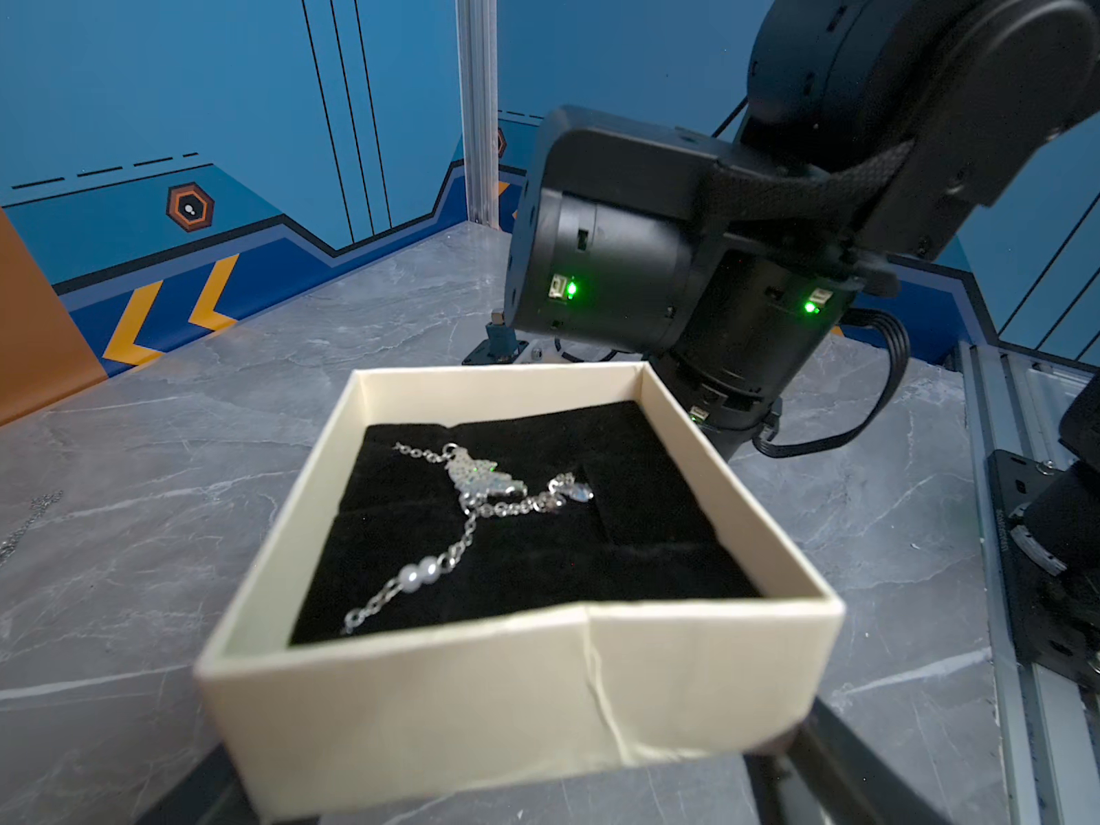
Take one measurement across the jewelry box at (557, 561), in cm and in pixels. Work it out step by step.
Actual span ≈ 8.1 cm
Endpoints: (227, 610), (777, 529)
Span in the image = sqrt((777 - 227)^2 + (610 - 529)^2) = 556 px
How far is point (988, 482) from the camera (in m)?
0.396
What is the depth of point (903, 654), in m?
0.285
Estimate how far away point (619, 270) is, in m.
0.149
